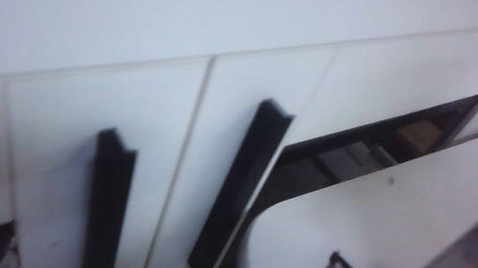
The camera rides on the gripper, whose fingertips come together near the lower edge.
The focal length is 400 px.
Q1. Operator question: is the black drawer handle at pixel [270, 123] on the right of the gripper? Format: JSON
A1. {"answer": true}

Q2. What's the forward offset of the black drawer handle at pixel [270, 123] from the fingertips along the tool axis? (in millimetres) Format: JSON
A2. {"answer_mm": 83}

